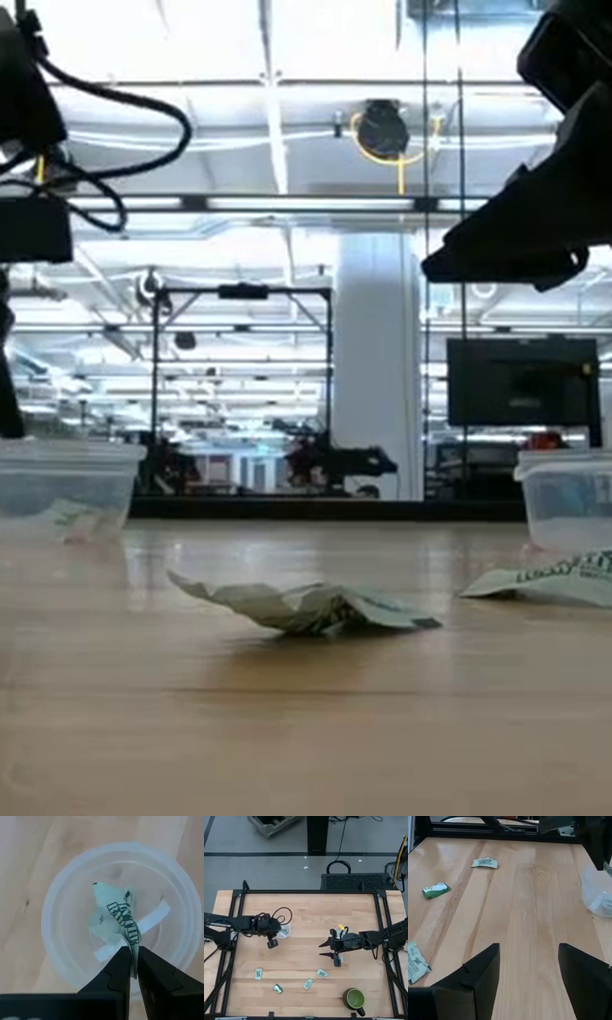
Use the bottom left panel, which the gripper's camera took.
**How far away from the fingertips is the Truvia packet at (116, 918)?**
2.2cm.

